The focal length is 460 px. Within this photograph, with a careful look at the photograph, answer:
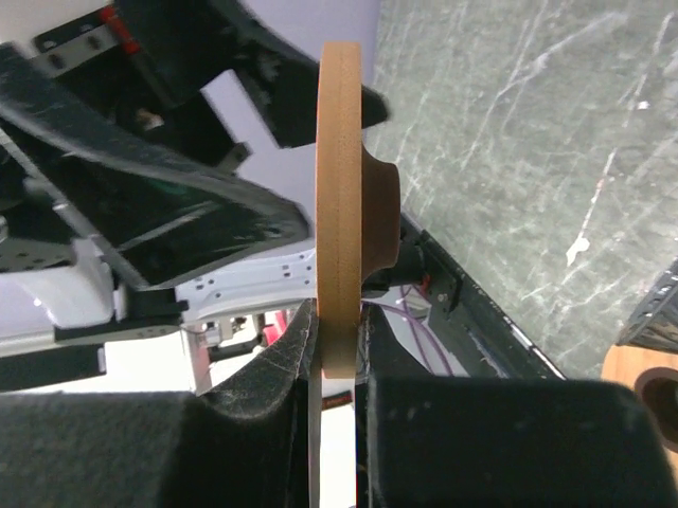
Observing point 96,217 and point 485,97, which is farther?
point 485,97

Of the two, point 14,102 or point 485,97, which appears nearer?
point 14,102

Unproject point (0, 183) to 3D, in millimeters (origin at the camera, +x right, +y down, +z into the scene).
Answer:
(-185, -39, 261)

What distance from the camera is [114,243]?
7.24 inches

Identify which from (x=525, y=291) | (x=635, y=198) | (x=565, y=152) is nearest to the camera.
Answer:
(x=635, y=198)

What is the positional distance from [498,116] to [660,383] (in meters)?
0.30

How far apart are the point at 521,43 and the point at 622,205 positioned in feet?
0.65

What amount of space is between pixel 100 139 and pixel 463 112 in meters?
0.47

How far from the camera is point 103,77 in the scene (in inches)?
8.27

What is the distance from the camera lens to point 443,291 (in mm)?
629

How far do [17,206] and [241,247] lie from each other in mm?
183

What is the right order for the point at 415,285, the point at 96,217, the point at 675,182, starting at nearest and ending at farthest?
the point at 96,217
the point at 675,182
the point at 415,285

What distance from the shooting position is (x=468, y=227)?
0.57 metres

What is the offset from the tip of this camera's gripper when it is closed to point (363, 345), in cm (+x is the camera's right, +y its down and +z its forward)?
(0.3, 0.4, -4.0)

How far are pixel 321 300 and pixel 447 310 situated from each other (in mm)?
531

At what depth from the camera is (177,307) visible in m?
0.54

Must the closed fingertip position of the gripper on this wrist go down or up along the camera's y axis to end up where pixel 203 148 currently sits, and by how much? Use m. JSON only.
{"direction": "up", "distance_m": 0.075}

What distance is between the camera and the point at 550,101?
41.8cm

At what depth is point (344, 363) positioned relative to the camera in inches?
4.95

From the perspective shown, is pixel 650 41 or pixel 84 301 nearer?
pixel 650 41

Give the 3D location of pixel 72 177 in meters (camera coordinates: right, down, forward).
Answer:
(-0.098, -0.028, 0.174)

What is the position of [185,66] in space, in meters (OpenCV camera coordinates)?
(-0.075, -0.092, 0.228)

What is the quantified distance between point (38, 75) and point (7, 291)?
771 millimetres

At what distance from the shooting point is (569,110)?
39.9cm

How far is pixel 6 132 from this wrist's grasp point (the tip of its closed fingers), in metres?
0.13

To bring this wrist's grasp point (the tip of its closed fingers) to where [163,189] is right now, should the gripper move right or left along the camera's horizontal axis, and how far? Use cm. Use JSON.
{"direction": "left", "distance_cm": 7.0}

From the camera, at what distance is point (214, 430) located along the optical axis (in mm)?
45
